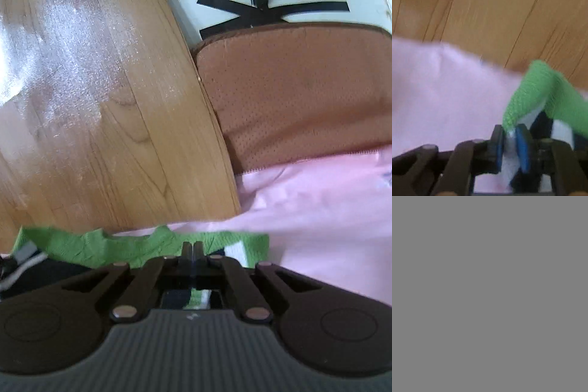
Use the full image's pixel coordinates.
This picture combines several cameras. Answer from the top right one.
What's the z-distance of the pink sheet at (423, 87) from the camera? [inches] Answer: 8.1
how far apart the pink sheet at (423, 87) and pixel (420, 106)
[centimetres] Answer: 2.3
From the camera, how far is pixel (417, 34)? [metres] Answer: 0.259
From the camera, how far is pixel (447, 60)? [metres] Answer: 0.248
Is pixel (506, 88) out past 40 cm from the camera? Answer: No.
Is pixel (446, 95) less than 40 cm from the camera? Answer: Yes.
